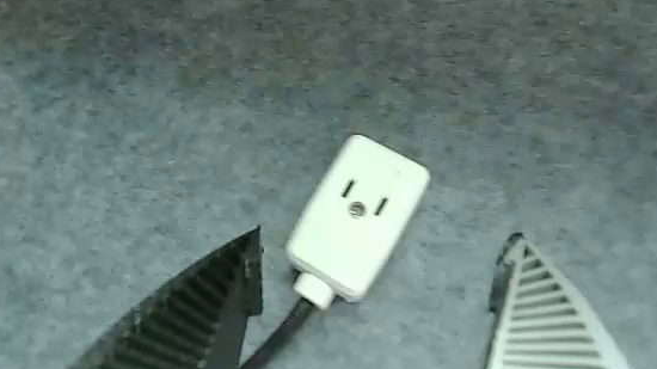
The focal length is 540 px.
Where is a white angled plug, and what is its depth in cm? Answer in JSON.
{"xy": [357, 214], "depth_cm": 17.4}
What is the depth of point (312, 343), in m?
0.177
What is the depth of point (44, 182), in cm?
20.9
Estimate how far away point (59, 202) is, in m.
0.205
